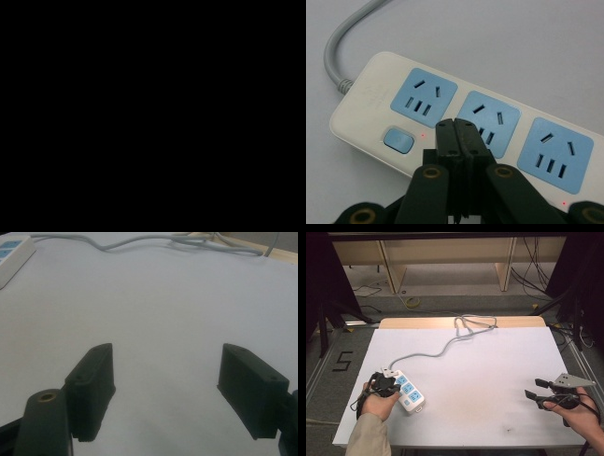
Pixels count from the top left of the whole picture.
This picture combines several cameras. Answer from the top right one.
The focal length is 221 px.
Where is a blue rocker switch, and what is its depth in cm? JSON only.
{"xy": [398, 140], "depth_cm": 13.5}
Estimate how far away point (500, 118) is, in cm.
13.4
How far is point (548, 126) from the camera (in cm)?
13.0
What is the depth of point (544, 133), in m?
0.129
